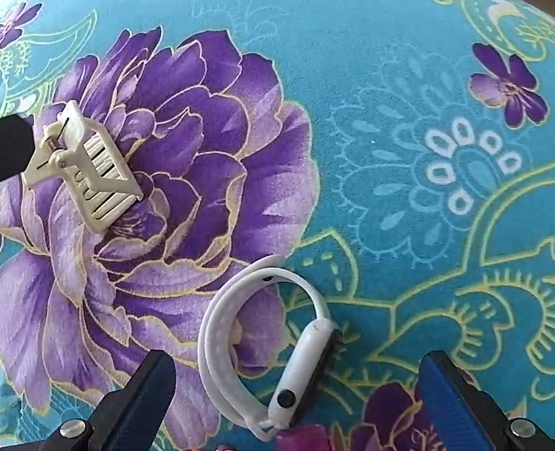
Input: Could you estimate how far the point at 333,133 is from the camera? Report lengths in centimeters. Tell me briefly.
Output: Maybe 14.7 centimetres.
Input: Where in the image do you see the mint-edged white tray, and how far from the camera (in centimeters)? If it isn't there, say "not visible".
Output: not visible
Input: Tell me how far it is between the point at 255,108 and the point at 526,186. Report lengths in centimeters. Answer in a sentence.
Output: It's about 12.5 centimetres.
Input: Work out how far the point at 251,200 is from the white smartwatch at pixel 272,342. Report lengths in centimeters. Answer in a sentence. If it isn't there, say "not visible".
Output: They're about 5.7 centimetres apart.
